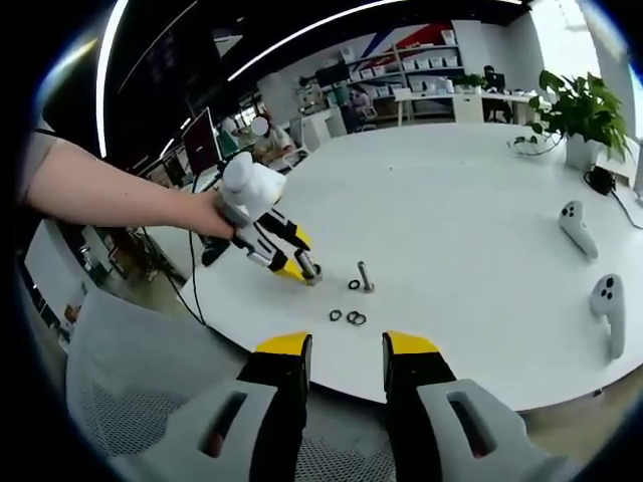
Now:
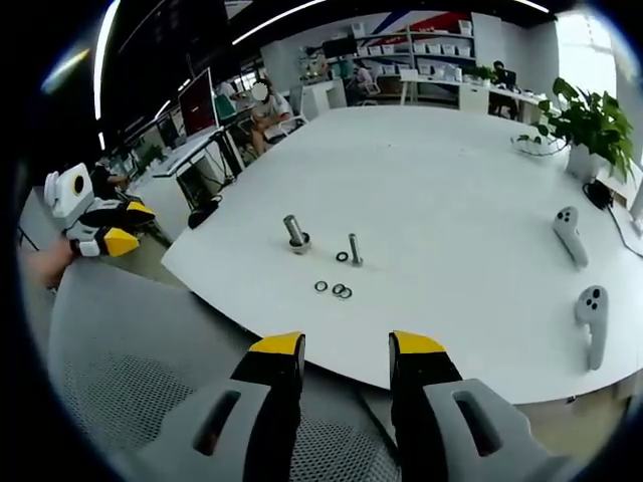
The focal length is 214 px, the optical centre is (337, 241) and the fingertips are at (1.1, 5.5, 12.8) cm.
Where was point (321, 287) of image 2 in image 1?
[335, 316]
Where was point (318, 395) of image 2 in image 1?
[336, 418]
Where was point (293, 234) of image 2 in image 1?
[305, 267]
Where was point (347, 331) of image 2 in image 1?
[362, 356]
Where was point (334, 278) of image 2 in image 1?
[347, 306]
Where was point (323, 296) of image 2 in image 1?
[337, 325]
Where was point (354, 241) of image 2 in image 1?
[363, 269]
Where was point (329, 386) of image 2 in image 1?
[345, 409]
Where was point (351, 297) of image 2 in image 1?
[365, 323]
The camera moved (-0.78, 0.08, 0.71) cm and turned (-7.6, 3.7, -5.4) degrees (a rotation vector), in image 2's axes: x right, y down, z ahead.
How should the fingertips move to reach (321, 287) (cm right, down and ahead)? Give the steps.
Same point in image 1: (335, 316)
Lens distortion: small
Without the rotation = (335, 316) rotated by (7.6, -3.7, 5.4) degrees = (316, 284)
Shift in x = 316 − 321 = -5 px, too small to triangulate
Depth ≈ 30.3 cm
Right of the camera ≈ -2.3 cm
Down from the camera ≈ 6.7 cm
From the fingertips = (right, down, depth) − fingertips = (-2.3, 6.7, 30.3) − (1.1, 5.5, 12.8) = (-3.4, 1.2, 17.5) cm
Between the fingers? no
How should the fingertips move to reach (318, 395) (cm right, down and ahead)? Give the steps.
Same point in image 1: (336, 418)
Lens distortion: too large to triangulate
Depth ≈ 20.0 cm
Right of the camera ≈ -2.1 cm
Down from the camera ≈ 17.9 cm
From the fingertips = (right, down, depth) − fingertips = (-2.1, 17.9, 20.0) − (1.1, 5.5, 12.8) = (-3.2, 12.4, 7.2) cm
Between the fingers? no
